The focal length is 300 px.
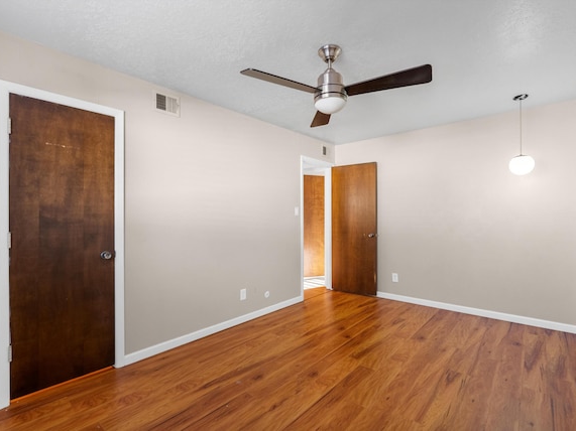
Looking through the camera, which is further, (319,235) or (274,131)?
(319,235)

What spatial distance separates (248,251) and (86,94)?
7.00ft

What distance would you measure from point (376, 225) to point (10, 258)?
4038 millimetres

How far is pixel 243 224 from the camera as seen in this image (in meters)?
3.49

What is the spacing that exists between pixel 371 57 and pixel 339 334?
256 cm

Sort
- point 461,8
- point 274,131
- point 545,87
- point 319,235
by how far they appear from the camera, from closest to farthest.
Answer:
point 461,8
point 545,87
point 274,131
point 319,235

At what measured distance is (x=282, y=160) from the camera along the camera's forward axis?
13.2ft

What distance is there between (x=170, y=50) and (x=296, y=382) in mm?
2596

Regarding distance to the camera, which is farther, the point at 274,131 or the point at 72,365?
the point at 274,131

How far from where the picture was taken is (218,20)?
180cm

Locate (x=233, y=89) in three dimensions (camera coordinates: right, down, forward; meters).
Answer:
(-0.51, -1.18, 2.78)

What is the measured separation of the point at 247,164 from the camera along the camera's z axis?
11.6ft

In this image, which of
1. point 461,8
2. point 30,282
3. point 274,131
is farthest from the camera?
point 274,131

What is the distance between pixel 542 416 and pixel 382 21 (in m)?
2.62

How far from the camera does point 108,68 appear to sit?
2.40 meters

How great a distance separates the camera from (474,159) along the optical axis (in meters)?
3.63

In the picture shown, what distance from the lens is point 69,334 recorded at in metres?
2.24

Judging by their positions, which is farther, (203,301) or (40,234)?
(203,301)

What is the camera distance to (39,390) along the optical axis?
2110 mm

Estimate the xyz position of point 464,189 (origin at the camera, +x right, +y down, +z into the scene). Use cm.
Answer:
(224, -32, 371)

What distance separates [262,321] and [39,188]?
2453 mm

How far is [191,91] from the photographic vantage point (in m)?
2.84

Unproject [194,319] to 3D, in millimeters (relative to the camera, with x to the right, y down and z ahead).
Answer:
(-938, 1048, 2991)
